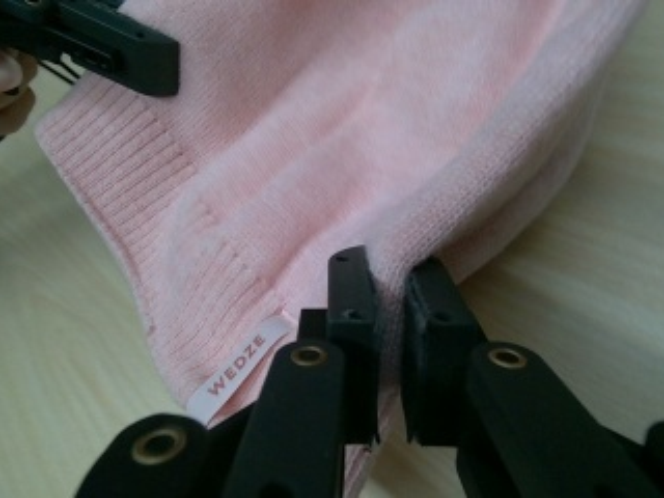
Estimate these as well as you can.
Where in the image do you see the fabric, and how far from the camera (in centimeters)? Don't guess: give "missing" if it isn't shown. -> (395, 156), 15.7 centimeters
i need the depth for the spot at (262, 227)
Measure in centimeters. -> 15.7
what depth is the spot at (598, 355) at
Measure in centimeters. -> 12.4
